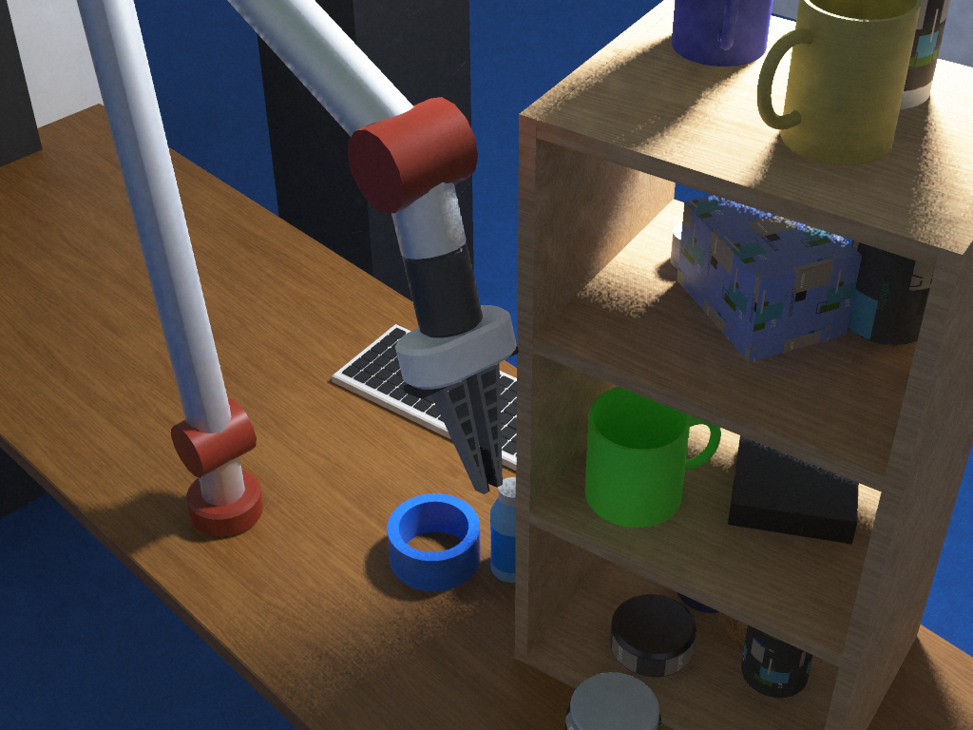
Across, is the can at column 653, row 635 bigger than 10 cm? Write 1 for yes and 0 for no.
Answer:
0
Estimate depth: the box at column 766, row 277. (in cm) Digits only.
Answer:
109
